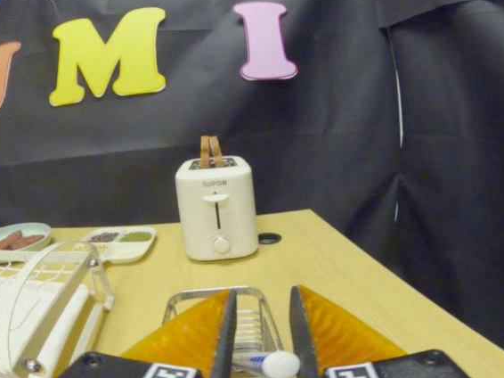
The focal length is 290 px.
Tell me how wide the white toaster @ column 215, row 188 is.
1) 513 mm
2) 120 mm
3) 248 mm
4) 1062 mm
2
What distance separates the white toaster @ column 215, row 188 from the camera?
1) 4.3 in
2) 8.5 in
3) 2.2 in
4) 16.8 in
4
